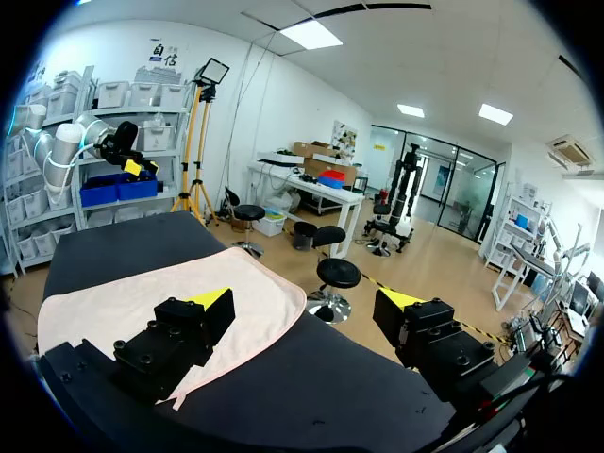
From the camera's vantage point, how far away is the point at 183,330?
0.059m

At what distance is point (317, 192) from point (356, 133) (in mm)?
3265

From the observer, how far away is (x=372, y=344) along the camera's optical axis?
3.702ft

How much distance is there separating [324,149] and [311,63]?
153.3 cm

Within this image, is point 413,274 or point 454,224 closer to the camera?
point 413,274

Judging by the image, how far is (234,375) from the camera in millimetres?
247

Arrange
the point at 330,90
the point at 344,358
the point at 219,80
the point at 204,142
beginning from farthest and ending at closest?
the point at 330,90 > the point at 204,142 > the point at 219,80 > the point at 344,358

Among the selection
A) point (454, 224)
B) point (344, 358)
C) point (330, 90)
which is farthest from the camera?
point (454, 224)

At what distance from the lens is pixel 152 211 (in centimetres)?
168.4

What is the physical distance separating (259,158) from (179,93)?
4.605ft

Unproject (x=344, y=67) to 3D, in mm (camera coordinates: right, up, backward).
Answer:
(581, 2363, -2283)

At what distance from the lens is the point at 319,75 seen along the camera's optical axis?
2.785m

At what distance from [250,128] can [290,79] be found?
107.6 centimetres

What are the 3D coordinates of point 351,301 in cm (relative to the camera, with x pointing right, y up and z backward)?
(37.7, -64.9, -154.6)

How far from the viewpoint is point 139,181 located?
138.1 centimetres

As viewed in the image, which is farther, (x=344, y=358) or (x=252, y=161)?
(x=252, y=161)

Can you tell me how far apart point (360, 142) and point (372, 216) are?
212.1cm

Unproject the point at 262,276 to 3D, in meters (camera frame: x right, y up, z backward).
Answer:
(-0.117, -0.143, -0.514)

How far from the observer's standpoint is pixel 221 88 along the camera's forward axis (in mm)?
1820

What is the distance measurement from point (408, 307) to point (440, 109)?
3934mm

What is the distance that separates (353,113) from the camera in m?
3.987

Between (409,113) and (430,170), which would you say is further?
(430,170)

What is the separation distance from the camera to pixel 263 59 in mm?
2015
